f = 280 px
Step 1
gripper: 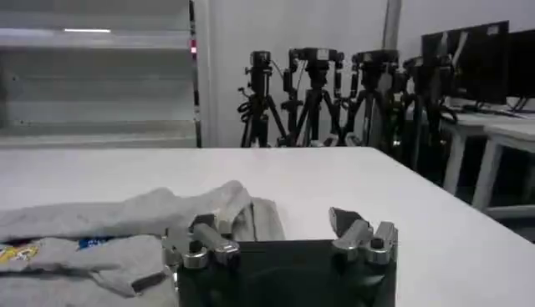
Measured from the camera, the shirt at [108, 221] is 34.0 cm away.
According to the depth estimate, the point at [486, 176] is 108.9 cm from the camera.
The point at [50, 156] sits 63.3 cm from the camera.
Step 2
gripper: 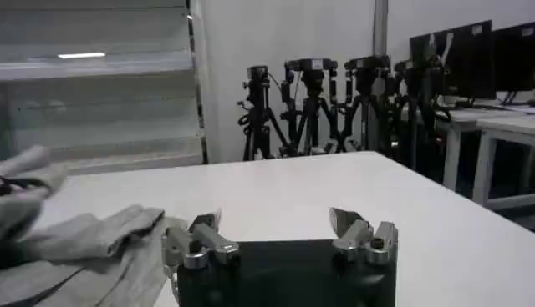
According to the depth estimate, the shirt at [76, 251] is 33.8 cm from the camera.
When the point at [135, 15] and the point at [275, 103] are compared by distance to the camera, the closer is the point at [135, 15].
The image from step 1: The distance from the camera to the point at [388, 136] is 122.7 cm.
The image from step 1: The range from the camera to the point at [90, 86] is 129.5 cm.
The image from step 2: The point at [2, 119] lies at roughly 126.2 cm from the camera.
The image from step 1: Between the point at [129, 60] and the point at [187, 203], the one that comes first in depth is the point at [187, 203].
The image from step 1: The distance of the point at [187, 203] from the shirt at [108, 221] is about 9.6 cm.
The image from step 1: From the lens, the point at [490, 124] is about 113.0 cm away.
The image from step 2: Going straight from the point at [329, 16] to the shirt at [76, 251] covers 172.5 cm.
